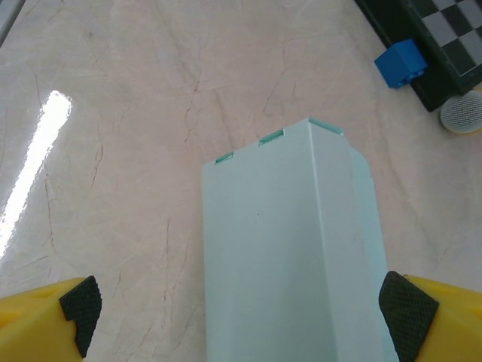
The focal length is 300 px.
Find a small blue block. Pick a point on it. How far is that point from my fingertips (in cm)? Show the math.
Where the fingertips would meet: at (242, 293), depth ≈ 9.3 cm
Small blue block: at (402, 63), depth ≈ 32.7 cm
Forward = object depth - fingertip depth = 32.7 - 9.3 = 23.4 cm
Right of the fingertips ≈ 18.3 cm
Down from the fingertips ≈ -16.7 cm
Straight-line distance = √(forward² + right² + down²) = √(23.4² + 18.3² + (-16.7)²) = 34.1 cm
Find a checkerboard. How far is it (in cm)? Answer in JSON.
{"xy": [453, 22], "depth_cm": 35.7}
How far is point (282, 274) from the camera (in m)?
0.16
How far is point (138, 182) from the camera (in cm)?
23.4
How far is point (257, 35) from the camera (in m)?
0.31
